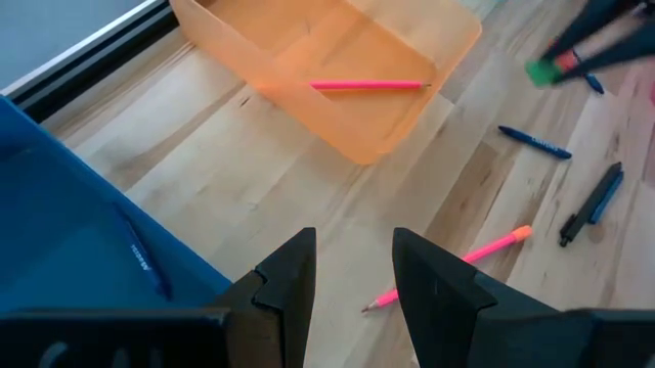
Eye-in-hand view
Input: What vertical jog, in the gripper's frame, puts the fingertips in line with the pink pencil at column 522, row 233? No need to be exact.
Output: Down by 10 cm.
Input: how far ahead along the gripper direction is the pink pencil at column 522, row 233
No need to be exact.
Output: About 19 cm.
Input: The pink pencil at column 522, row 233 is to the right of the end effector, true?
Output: Yes.
